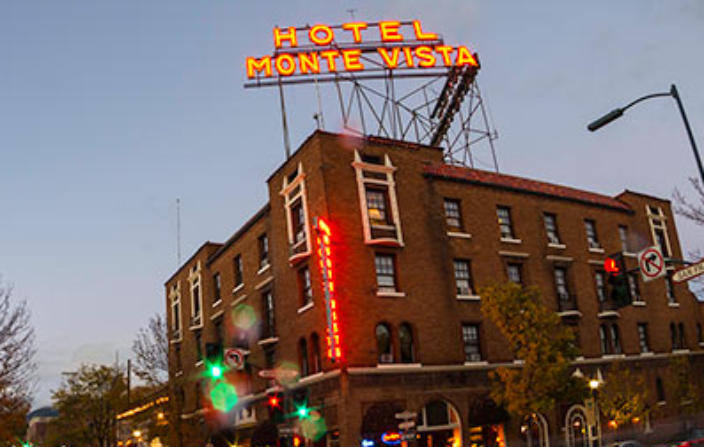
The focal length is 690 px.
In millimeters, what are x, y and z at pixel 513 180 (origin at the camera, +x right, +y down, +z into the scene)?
(9106, -2443, 43144)

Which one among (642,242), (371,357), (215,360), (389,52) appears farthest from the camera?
(642,242)

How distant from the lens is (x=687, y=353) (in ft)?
156

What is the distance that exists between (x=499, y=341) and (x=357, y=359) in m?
8.71

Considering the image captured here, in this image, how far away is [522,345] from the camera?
104 ft

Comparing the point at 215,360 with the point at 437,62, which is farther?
the point at 437,62

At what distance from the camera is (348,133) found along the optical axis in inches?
1482

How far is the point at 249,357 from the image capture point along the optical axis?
42.0 meters

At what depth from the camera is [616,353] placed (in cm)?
4349

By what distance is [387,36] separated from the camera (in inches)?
1641

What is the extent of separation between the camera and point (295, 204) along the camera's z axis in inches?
1495

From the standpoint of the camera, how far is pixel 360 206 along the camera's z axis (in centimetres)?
3619

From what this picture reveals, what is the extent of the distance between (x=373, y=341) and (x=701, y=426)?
78.7ft

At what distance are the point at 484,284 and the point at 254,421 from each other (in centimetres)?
1609

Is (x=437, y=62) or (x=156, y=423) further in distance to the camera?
(x=156, y=423)

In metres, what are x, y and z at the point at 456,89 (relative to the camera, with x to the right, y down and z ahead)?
(5.81, -7.79, 43.22)

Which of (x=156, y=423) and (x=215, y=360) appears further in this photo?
(x=156, y=423)

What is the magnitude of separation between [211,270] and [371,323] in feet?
61.3

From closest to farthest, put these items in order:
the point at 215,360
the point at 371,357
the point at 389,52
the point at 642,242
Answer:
the point at 215,360, the point at 371,357, the point at 389,52, the point at 642,242

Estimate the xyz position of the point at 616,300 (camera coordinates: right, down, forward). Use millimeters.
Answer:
(6294, 1937, 18158)

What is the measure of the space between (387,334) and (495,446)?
8482 mm

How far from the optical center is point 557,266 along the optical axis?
42701mm

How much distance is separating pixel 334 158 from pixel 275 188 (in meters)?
5.35
